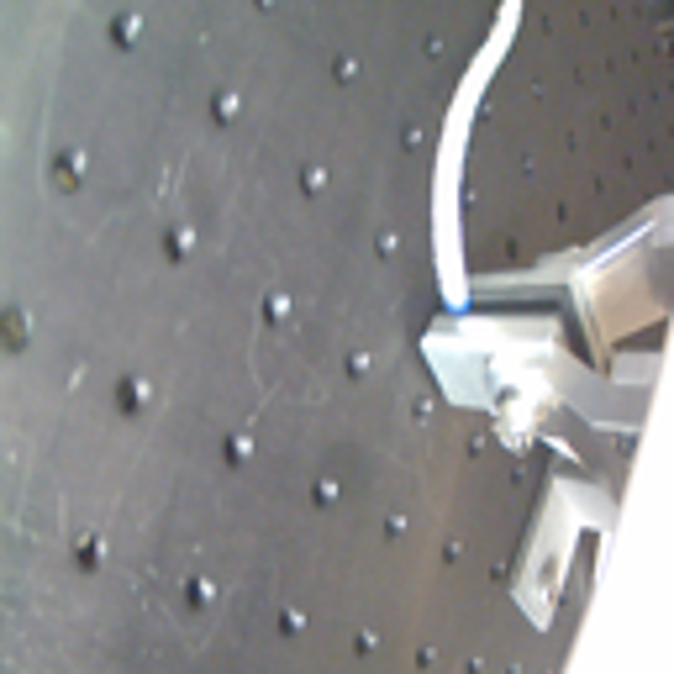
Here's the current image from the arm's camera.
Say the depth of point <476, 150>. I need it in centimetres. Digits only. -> 16.4
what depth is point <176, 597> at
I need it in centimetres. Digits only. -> 10.9
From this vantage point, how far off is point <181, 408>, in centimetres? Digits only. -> 11.1
